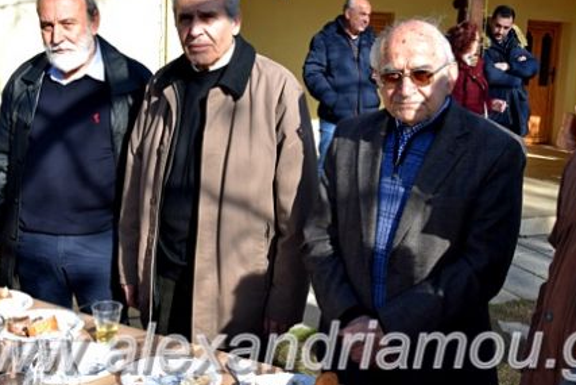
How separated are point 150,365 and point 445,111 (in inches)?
49.7

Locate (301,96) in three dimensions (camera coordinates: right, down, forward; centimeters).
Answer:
(5, -39, 285)

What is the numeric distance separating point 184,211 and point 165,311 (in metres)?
0.42

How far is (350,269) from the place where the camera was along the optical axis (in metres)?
2.45

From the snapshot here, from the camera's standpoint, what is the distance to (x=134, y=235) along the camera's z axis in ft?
9.79

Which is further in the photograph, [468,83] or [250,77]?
[468,83]

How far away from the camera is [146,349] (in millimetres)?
2272

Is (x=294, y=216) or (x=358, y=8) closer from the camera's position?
(x=294, y=216)

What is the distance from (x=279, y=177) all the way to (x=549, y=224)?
5.42m

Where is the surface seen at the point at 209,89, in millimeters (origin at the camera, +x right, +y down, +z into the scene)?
(-312, -408, 2781)

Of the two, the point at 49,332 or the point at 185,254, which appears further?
the point at 185,254

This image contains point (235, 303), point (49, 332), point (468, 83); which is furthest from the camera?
point (468, 83)

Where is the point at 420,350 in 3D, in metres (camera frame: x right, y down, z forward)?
(0.43, 0.52, 2.37)

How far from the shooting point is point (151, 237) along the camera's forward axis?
2.83 meters

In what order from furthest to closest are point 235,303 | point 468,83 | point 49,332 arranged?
point 468,83 > point 235,303 > point 49,332

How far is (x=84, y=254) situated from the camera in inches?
119

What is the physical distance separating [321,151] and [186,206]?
14.9 ft

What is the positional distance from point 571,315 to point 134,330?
1.40 m

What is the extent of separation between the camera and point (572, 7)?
12.1m

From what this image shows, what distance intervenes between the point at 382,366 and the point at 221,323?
2.33ft

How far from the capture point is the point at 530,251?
659 cm

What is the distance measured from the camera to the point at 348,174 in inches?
97.6

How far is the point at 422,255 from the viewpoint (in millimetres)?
2316
